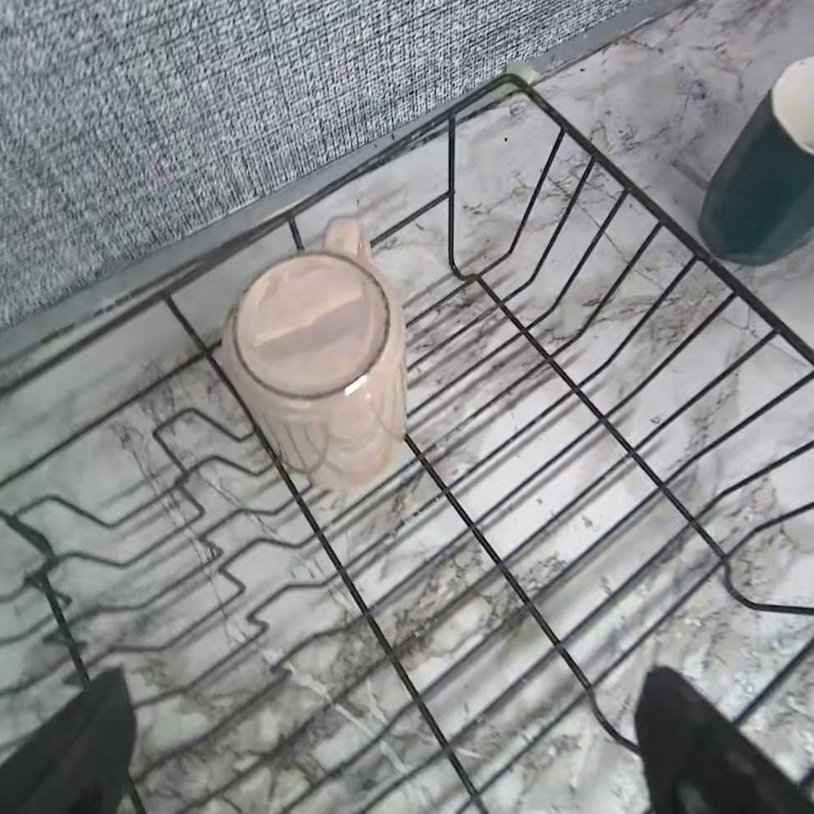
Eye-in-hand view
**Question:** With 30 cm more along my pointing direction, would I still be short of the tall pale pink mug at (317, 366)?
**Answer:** no

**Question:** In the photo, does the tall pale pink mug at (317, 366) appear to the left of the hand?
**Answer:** yes

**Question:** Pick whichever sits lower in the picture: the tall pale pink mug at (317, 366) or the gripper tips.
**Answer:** the gripper tips

